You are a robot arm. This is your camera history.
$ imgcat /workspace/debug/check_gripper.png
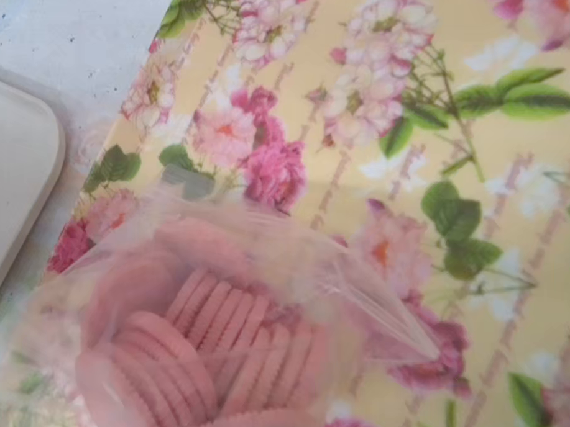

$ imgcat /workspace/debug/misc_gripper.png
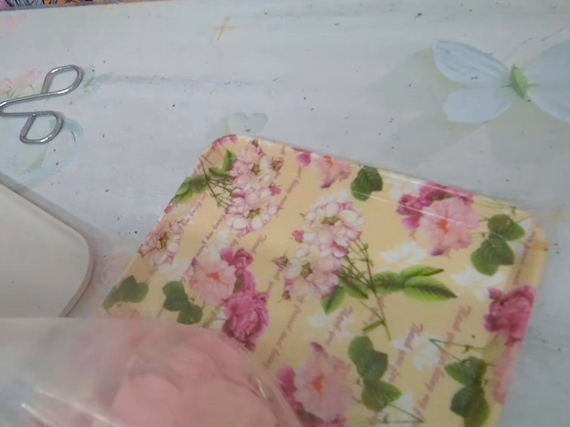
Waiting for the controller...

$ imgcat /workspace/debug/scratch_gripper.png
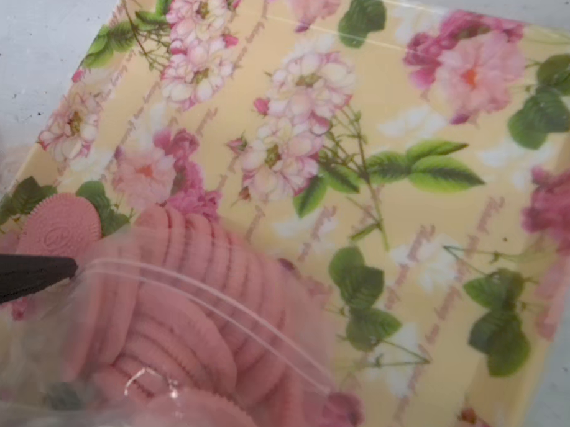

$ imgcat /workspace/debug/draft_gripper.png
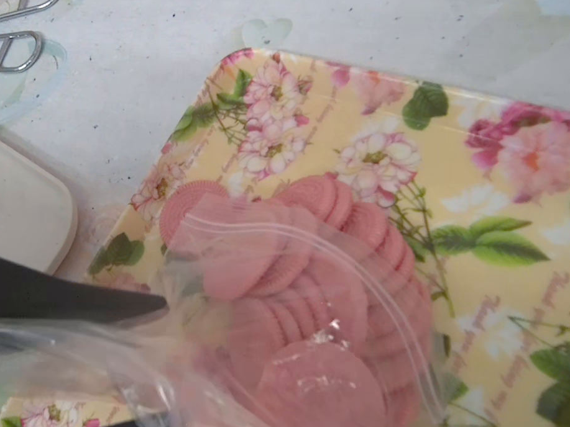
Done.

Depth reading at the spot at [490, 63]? It's 255 millimeters away.
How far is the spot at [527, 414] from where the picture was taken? Looks like 182 millimeters.
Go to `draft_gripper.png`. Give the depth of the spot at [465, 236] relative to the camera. 213 millimeters, roughly.
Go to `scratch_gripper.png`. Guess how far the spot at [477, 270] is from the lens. Maybe 176 millimeters.
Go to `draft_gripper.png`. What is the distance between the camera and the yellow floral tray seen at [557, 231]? Approximately 210 millimeters.
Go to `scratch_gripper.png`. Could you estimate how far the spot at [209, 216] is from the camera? Close to 182 millimeters.
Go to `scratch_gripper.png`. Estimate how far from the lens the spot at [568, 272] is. About 163 millimeters.
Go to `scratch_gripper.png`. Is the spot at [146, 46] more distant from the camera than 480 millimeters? nope
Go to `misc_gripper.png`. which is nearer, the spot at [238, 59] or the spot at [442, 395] Looks like the spot at [442, 395].
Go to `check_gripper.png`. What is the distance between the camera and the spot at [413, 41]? 212 millimeters.
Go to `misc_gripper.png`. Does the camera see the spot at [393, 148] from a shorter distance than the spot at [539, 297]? nope
